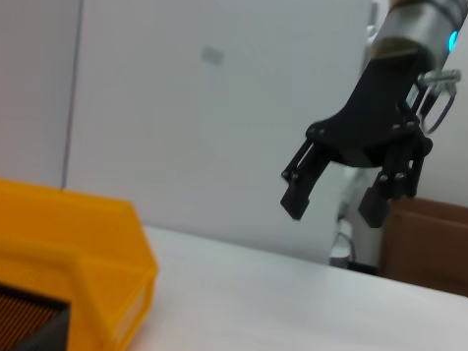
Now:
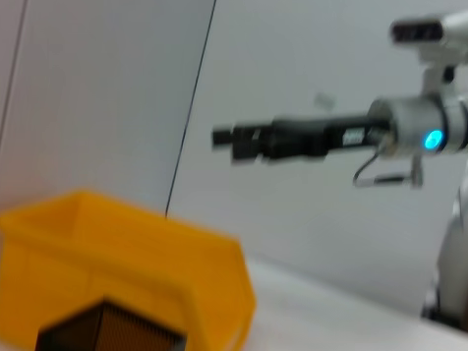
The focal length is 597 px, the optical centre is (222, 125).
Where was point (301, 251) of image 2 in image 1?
[207, 212]
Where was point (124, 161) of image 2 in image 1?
[5, 137]
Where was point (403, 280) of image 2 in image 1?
[309, 228]
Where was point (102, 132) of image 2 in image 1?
out of view
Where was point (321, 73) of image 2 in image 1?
[210, 28]
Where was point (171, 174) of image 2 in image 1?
[64, 148]
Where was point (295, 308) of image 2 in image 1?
[204, 269]
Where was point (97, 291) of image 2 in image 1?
out of view
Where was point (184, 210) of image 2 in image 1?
[82, 185]
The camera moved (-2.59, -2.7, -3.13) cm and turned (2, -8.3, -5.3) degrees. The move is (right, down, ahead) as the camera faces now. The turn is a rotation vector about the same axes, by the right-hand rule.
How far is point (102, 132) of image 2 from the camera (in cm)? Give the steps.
In image 1: out of view, so can't triangulate
Depth: about 71.4 cm
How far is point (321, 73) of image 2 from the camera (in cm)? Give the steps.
In image 1: (210, 28)
Lens distortion: small
Without the rotation = (210, 28) rotated by (-2, 8.3, 5.3) degrees = (305, 52)
Parallax in y = 52 - 73 = -21 px
Pixels from centre = 52 - 125 = -73 px
Depth = (focal length * move down - pixels from centre * move ahead) / parallax = (597 * (-2.7) - (-73) * (-3.13)) / (-21) = (-1611.9 - 228.49) / (-21) = -1840.39 / (-21) = 87.6 cm
